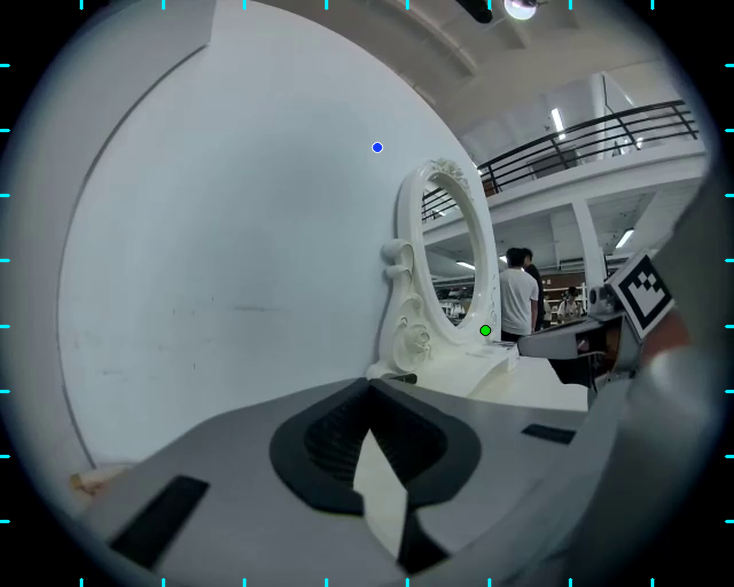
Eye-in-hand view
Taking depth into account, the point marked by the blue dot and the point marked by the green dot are 78.5 centimeters apart.
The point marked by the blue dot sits 44.1 centimeters from the camera.
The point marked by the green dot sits 62.4 centimeters from the camera.
